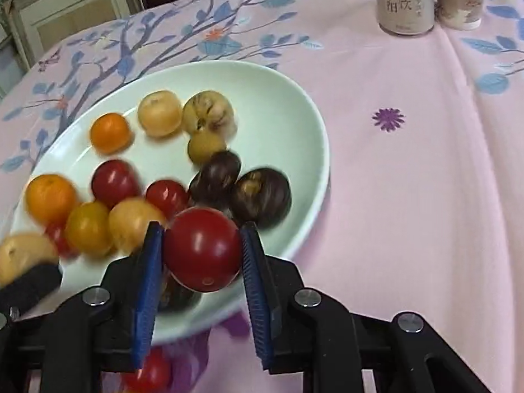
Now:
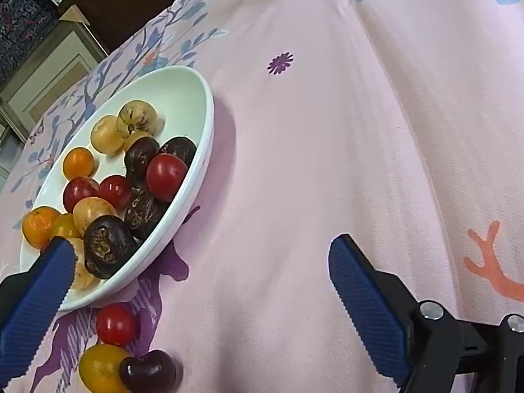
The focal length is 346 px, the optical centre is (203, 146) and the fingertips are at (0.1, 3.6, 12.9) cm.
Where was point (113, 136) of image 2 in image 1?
[169, 120]
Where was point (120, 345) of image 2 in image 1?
out of view
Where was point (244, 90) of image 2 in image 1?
[342, 132]
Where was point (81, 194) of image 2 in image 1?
[119, 185]
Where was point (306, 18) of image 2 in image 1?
[418, 77]
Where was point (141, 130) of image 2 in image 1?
[214, 132]
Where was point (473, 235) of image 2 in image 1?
out of view
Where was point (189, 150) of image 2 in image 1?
[284, 192]
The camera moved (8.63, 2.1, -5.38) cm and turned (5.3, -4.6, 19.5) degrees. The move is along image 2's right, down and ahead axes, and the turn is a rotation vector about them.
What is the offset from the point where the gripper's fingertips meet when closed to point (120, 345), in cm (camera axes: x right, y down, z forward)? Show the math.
In image 1: out of view, so can't triangulate
Estimated depth ≈ 19.5 cm
Right of the camera ≈ -5.4 cm
Down from the camera ≈ 13.1 cm
From the fingertips = (right, down, depth) − fingertips = (-5.4, 13.1, 19.5) − (0.1, 3.6, 12.9) = (-5.5, 9.5, 6.6) cm
Between the fingers? no
